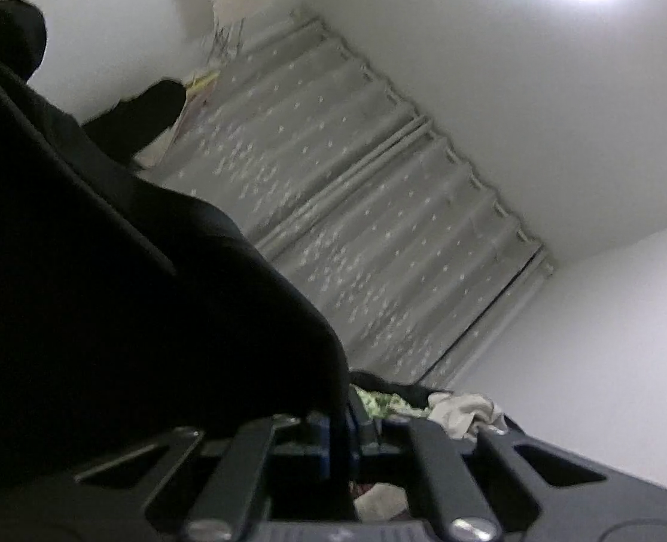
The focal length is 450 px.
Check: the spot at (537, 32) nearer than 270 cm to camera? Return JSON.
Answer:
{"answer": true}
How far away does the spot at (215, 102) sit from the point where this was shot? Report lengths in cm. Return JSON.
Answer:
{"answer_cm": 292.1}
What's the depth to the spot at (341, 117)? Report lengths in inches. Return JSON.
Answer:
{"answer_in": 120.8}
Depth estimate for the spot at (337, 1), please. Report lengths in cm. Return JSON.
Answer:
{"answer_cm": 292.0}
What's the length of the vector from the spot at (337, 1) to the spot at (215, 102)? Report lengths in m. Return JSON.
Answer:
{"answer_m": 1.207}
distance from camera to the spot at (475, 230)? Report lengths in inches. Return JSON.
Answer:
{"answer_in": 121.8}
